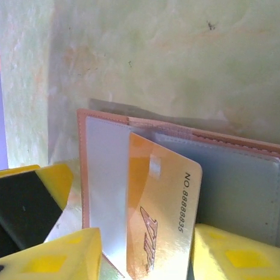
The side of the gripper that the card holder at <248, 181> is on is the right.
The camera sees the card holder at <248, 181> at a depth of 8.4cm.
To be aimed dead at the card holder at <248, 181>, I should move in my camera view up.
